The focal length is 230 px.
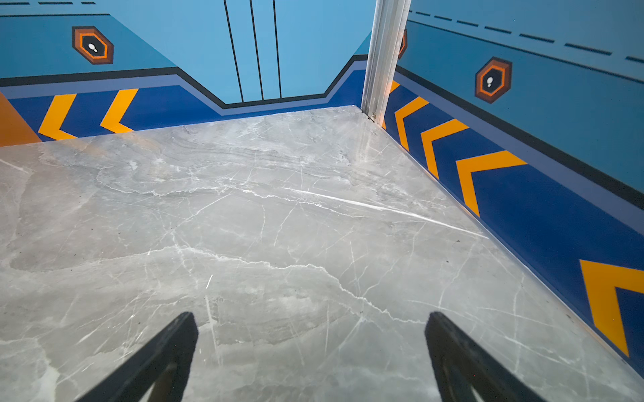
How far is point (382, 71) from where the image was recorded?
43.4 centimetres

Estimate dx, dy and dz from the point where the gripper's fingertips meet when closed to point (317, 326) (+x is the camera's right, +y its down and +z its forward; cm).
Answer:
(0.3, 4.5, 8.0)

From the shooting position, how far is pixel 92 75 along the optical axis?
336 millimetres

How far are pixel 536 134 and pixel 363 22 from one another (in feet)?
1.055

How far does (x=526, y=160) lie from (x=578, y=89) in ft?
0.234

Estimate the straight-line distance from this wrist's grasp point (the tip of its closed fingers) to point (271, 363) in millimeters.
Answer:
91

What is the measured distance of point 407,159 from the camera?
13.17 inches

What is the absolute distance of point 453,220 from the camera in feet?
0.829

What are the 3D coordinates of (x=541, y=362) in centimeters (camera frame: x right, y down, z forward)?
(16.3, 11.3, 16.2)

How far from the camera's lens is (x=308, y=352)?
16.2 cm

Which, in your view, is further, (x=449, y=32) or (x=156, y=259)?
(x=449, y=32)

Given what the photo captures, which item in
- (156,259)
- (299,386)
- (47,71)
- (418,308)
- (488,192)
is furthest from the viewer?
(47,71)

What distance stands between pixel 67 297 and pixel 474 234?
1.238 feet

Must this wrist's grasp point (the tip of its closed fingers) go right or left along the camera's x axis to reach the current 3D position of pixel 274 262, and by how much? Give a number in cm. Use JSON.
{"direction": "left", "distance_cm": 3.6}

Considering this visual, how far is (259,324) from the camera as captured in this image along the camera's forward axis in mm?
174

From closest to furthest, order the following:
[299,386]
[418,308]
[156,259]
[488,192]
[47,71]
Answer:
1. [299,386]
2. [418,308]
3. [156,259]
4. [488,192]
5. [47,71]

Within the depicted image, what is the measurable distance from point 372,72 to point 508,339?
0.431m

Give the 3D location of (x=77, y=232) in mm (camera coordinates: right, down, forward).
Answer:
(-240, 37, 229)

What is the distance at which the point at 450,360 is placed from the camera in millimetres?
78

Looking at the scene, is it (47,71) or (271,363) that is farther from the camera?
(47,71)

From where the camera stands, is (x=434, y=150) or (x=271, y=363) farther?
(x=434, y=150)

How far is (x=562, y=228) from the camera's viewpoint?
0.229 metres

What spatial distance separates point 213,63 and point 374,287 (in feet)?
1.309

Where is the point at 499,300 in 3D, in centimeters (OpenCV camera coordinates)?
(15.7, 8.5, 19.1)

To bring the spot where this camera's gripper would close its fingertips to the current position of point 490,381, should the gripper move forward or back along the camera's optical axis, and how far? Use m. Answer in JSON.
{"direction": "back", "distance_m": 0.033}

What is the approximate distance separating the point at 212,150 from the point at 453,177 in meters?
0.366

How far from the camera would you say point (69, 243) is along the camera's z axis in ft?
0.721
